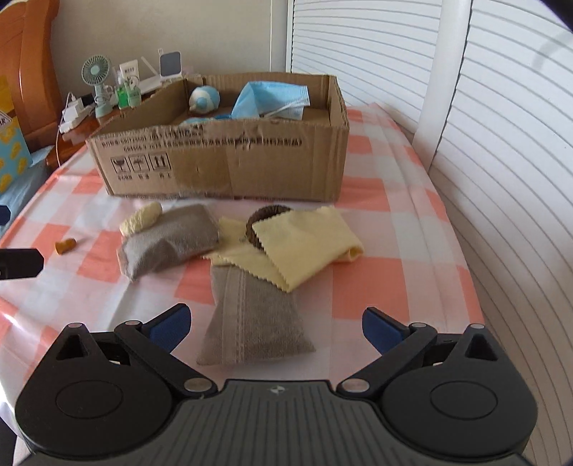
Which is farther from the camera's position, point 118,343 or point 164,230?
point 164,230

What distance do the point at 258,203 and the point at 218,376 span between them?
0.516ft

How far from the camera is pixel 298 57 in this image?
0.767 m

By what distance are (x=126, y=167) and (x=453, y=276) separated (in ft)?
1.031

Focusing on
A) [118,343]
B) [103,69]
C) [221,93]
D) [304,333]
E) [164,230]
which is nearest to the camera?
[118,343]

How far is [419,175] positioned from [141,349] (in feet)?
1.068

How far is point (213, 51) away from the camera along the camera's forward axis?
78.1 cm

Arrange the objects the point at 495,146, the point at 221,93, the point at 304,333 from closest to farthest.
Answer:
the point at 304,333 < the point at 495,146 < the point at 221,93

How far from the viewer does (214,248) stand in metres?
0.203

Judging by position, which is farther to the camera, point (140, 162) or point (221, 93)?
point (221, 93)

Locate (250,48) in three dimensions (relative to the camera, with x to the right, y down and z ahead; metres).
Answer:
(-0.102, -0.751, 0.809)

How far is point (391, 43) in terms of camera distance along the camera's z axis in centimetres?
35.7

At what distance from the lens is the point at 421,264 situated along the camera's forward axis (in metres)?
0.192

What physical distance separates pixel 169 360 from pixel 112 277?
162mm

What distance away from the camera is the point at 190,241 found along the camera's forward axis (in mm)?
195

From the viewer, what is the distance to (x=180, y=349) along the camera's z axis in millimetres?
153

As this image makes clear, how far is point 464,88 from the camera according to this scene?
0.759 feet

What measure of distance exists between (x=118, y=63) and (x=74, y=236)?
884 mm

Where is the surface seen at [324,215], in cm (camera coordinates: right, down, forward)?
(3.9, -2.5, 21.4)

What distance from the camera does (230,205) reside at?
24.4 cm

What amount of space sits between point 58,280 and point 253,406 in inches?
9.52

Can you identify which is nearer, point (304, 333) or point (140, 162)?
point (304, 333)

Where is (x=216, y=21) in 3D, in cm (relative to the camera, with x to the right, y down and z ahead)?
(-22.0, -81.1, 68.8)
